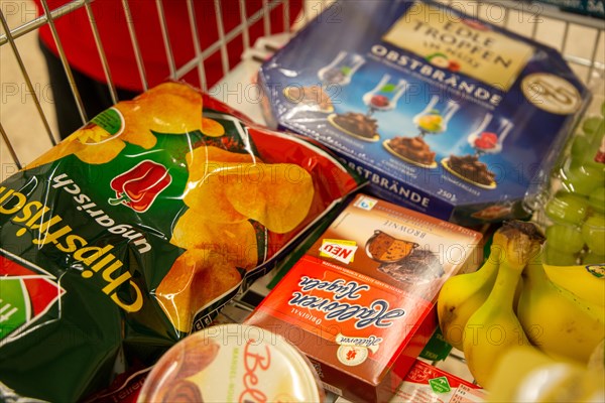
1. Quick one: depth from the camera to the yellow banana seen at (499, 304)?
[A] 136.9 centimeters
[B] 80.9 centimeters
B
